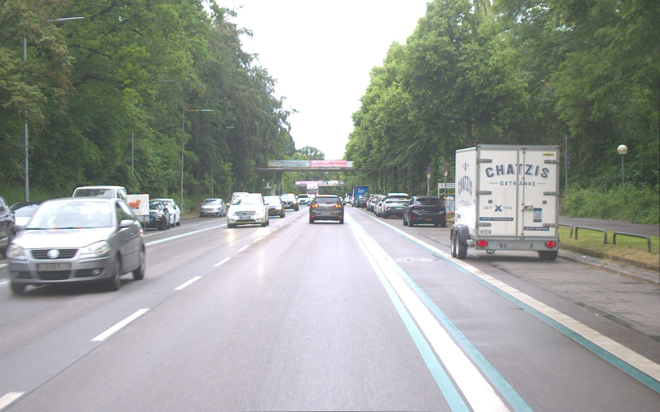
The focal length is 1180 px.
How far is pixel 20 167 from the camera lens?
4485 cm

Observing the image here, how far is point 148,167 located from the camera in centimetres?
7033

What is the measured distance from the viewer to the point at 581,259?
85.7ft

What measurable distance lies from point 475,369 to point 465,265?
47.8 ft

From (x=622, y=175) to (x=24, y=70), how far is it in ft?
114

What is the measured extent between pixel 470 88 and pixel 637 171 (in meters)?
12.1

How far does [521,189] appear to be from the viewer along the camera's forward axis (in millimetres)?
25395

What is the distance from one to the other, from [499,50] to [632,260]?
109 feet

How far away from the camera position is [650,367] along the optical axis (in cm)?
1031

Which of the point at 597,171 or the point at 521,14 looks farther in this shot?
the point at 597,171

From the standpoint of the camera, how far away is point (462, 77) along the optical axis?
56630mm

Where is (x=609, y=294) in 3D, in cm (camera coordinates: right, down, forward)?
(425, 139, 1777)

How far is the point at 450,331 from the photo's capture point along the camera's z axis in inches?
499

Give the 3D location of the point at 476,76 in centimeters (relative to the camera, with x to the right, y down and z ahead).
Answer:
(702, -585, 5534)

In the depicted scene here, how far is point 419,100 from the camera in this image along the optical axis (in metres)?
70.2

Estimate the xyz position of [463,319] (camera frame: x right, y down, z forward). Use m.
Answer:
(1.60, 1.38, 13.89)

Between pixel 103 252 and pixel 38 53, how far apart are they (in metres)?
30.9

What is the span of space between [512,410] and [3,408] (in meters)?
3.51

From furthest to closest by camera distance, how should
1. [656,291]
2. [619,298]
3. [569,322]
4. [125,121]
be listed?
1. [125,121]
2. [656,291]
3. [619,298]
4. [569,322]

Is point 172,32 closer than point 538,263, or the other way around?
point 538,263

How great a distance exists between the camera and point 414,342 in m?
11.8

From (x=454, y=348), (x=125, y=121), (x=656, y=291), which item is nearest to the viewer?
(x=454, y=348)

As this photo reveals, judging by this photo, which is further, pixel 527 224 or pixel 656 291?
pixel 527 224
